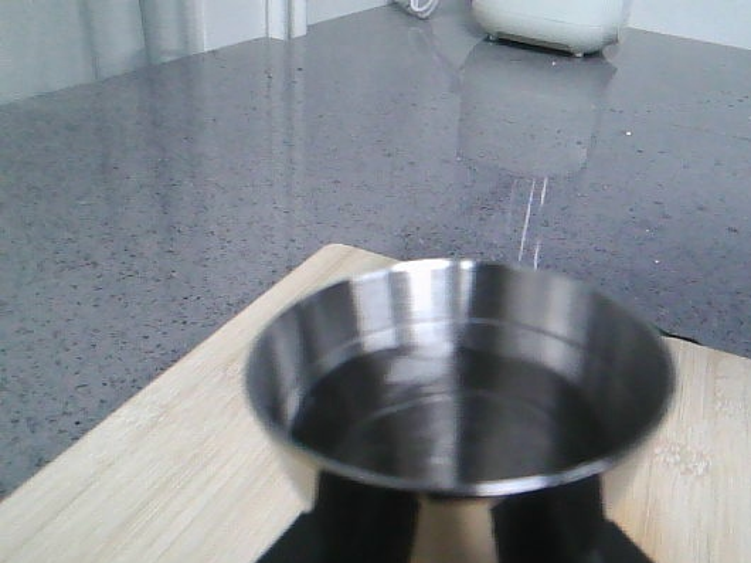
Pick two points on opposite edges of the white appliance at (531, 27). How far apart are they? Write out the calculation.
Actual size ≈ 17.7 cm
Endpoints: (483, 27), (619, 27)
Apparent size = 619 − 483 = 136 px
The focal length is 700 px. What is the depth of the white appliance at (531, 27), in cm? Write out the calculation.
Distance = focal length × actual size ÷ apparent size = 700 × 17.7 ÷ 136 = 91.1 cm
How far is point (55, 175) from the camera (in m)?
0.43
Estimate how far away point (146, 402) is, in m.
0.25
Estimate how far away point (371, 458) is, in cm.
9.7
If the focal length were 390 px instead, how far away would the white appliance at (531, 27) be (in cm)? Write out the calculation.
Distance = focal length × actual size ÷ apparent size = 390 × 17.7 ÷ 136 = 50.8 cm
